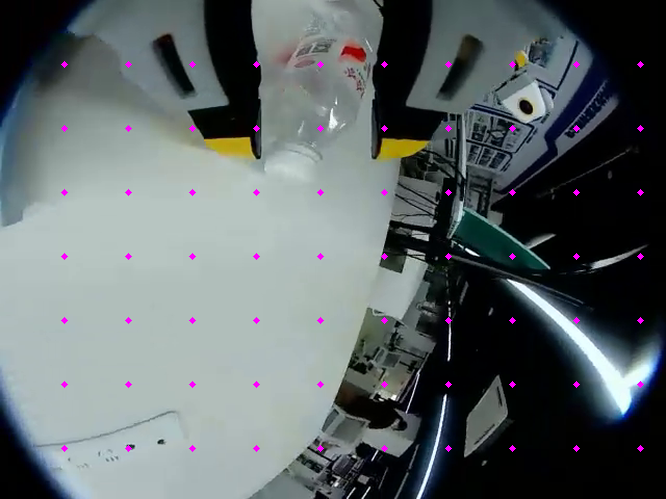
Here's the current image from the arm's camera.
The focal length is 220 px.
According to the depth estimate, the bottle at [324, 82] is 9.7 centimetres from the camera.
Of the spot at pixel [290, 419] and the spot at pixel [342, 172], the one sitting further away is the spot at pixel [290, 419].
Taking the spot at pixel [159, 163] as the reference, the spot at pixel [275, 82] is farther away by 2.2 centimetres.
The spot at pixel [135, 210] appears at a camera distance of 7.8 centimetres.
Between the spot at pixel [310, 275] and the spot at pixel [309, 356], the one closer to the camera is the spot at pixel [310, 275].
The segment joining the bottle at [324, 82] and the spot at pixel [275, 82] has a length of 3.2 centimetres.
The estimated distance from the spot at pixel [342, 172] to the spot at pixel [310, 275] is 12.5 centimetres.
